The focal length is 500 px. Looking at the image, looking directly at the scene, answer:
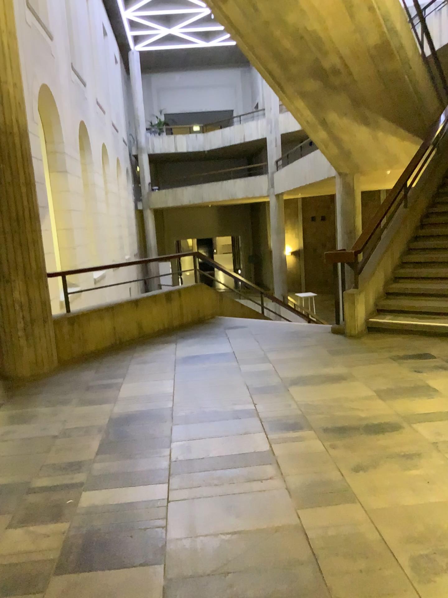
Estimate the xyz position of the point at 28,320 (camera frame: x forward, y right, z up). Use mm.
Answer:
(4617, -1813, -256)

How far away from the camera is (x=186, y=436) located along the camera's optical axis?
123 inches

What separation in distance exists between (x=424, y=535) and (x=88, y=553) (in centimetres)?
140

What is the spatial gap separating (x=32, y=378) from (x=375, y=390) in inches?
121

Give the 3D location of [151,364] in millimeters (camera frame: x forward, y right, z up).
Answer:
(4715, -677, -683)

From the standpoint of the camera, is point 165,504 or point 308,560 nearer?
point 308,560

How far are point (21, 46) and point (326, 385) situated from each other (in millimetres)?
4055

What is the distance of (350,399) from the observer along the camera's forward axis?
11.7 ft

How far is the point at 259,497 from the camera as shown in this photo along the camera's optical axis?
2.41 m

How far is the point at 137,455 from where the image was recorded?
2910mm

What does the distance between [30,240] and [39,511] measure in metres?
2.78

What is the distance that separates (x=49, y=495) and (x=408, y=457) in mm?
1910

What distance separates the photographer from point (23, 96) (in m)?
4.52

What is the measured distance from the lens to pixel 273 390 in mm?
3838

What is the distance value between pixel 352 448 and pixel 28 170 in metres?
3.61

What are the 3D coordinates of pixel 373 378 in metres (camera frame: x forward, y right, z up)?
(3.95, 1.20, -0.68)

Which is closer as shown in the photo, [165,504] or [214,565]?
[214,565]

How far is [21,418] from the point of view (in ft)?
11.9

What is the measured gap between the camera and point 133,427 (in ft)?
10.8

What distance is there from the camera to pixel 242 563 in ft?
6.49
